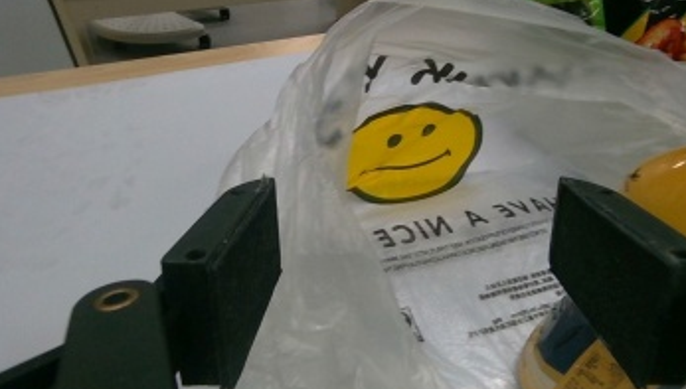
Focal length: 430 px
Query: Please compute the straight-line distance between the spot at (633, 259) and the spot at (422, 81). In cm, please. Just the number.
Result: 21.4
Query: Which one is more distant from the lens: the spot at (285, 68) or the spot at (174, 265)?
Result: spot at (285, 68)
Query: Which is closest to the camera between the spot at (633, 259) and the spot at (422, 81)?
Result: spot at (633, 259)
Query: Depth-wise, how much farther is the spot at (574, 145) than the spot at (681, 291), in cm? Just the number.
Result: 25.4
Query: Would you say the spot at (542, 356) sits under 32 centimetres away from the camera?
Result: yes
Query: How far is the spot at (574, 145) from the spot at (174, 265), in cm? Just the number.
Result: 32.6
